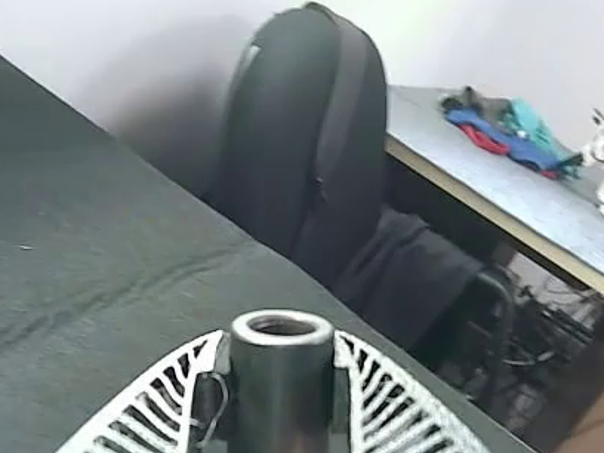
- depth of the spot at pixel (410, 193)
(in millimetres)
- About 873 mm
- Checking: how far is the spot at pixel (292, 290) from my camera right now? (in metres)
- About 0.458 m
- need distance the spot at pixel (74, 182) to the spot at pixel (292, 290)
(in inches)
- About 6.4 in
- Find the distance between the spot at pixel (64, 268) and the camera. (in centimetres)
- About 36.8 cm
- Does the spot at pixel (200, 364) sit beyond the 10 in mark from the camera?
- No
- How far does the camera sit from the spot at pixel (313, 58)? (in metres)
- About 0.634 m
